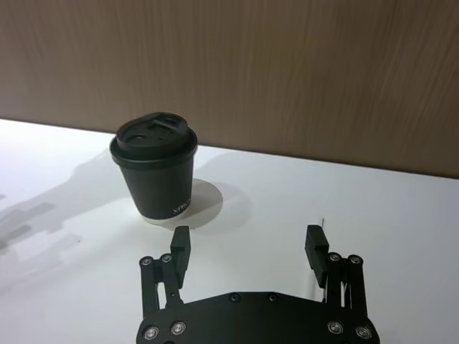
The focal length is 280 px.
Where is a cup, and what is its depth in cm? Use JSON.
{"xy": [153, 148], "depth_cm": 25.9}
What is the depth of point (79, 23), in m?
0.398
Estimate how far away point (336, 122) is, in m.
0.403
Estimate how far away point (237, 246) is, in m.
0.305
